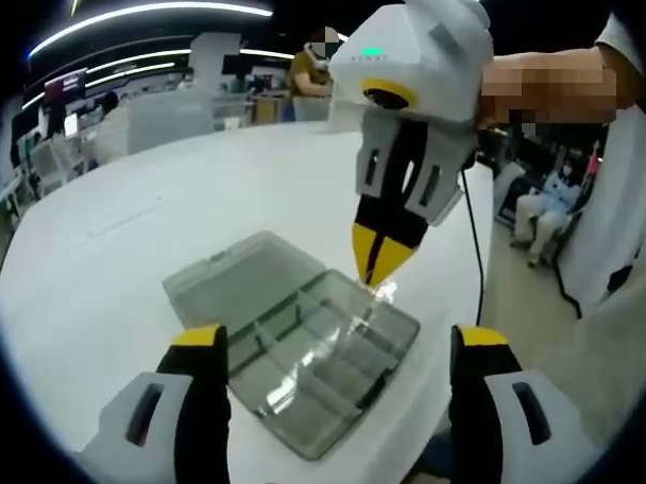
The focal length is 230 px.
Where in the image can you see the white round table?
[124,229]

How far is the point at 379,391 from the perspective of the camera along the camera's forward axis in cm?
15.0

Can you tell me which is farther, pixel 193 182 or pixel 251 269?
pixel 193 182

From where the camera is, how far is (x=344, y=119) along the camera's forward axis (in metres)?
1.10

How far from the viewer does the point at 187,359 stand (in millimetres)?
73

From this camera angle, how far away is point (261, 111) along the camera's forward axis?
3.59 meters

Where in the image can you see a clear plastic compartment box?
(269, 408)

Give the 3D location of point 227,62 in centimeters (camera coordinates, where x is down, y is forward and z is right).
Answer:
(-312.1, 275.9, -174.2)

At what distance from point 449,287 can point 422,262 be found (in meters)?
0.06

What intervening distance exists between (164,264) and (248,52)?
449.8 centimetres

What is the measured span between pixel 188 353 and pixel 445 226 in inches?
19.75

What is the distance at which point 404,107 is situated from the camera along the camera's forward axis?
0.09m

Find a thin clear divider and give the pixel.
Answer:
(367,287)

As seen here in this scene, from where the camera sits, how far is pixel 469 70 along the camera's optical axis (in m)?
0.06

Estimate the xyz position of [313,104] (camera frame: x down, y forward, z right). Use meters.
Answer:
(-0.941, 1.346, -0.073)

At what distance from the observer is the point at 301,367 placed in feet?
0.65

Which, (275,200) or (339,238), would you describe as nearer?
(339,238)

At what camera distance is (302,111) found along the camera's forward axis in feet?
4.41

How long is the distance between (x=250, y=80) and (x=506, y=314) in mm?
4893

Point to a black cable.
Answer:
[478, 254]

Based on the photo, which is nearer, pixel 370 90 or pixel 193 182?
pixel 370 90
